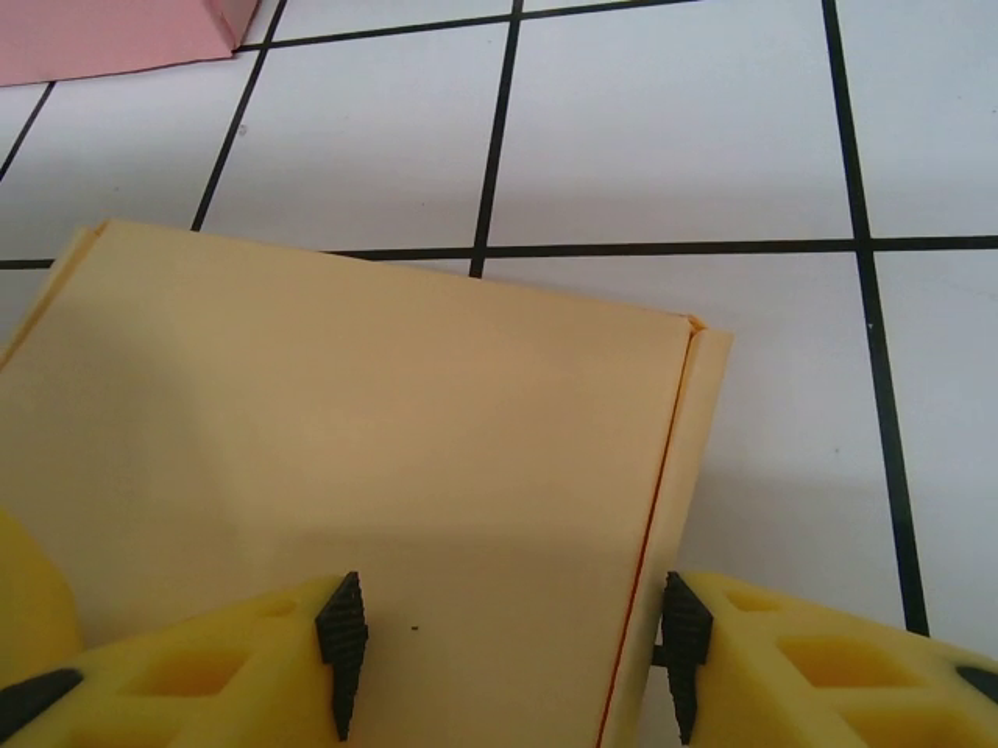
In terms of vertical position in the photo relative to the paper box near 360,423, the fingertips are further down.
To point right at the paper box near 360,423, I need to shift 0.028m to the left and 0.013m up.
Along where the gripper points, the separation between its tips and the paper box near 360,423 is 0.033m.
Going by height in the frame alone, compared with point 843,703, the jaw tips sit higher.
